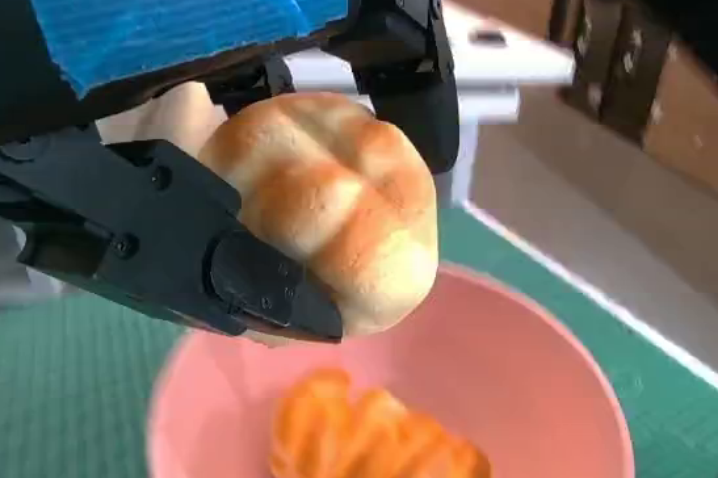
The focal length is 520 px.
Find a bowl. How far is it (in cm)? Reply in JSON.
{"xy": [538, 364], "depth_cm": 26.9}
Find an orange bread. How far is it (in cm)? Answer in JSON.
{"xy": [376, 443], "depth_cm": 22.5}
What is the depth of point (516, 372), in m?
0.277
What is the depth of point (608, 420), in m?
0.231
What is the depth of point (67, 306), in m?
0.392
